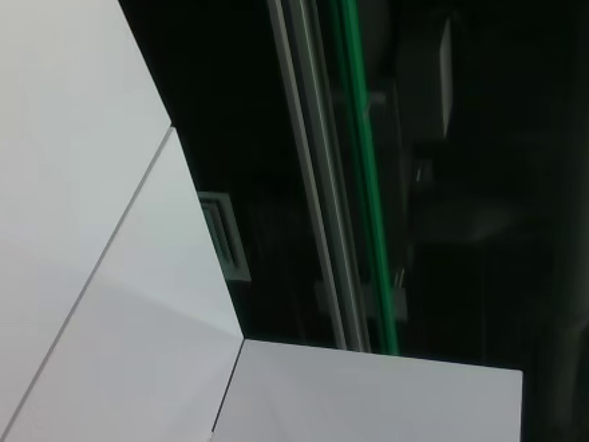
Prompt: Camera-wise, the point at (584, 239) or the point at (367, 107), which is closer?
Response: point at (367, 107)

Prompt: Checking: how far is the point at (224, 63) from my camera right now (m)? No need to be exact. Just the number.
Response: 2.7

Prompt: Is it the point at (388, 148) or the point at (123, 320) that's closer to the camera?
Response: point at (123, 320)

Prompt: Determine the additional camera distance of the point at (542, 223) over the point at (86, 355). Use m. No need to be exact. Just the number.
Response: 2.5

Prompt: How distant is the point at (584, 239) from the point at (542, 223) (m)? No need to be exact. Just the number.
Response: 0.2

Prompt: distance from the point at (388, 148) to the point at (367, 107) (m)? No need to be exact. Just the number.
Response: 0.3

